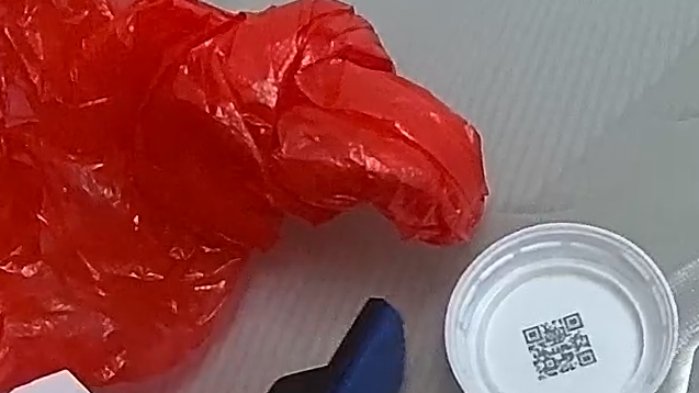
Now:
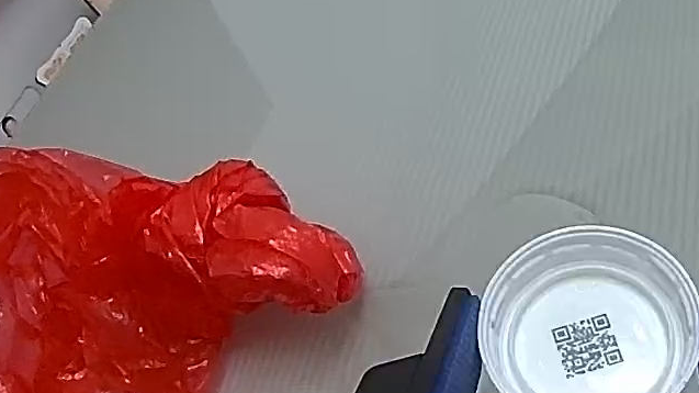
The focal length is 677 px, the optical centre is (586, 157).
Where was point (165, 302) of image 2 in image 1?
[185, 184]
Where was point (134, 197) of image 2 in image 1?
[172, 17]
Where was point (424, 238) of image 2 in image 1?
[567, 145]
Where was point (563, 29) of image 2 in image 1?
out of view
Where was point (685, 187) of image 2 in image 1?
out of view
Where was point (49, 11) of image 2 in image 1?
out of view
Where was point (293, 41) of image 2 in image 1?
out of view
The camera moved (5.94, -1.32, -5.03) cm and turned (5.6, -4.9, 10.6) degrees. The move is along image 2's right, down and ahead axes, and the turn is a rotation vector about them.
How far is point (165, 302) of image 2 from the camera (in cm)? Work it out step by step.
Match in image 1: (185, 184)
Lens distortion: too large to triangulate
Depth ≈ 16.3 cm
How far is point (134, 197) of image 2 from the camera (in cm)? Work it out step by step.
Match in image 1: (172, 17)
Lens distortion: too large to triangulate
Depth ≈ 16.7 cm
